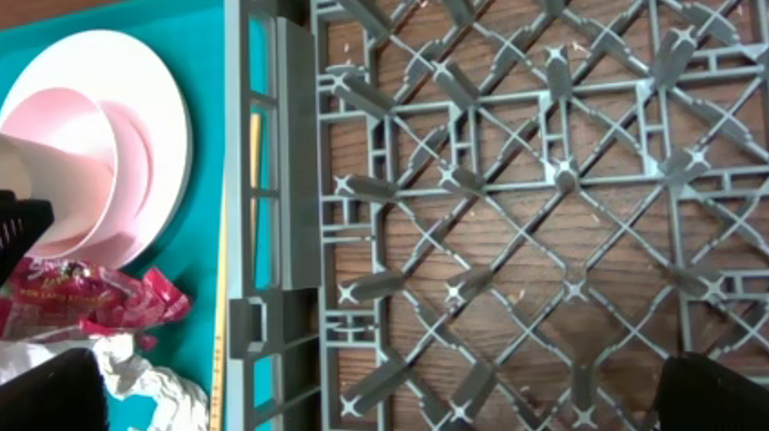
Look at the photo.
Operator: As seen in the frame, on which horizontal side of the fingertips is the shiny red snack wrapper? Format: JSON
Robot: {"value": "left"}
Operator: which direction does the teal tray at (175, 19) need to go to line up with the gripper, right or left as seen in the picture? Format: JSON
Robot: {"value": "right"}
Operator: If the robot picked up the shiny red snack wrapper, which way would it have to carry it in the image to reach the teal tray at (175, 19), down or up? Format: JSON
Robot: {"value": "up"}
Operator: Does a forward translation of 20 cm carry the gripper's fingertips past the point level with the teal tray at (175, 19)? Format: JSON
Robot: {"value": false}
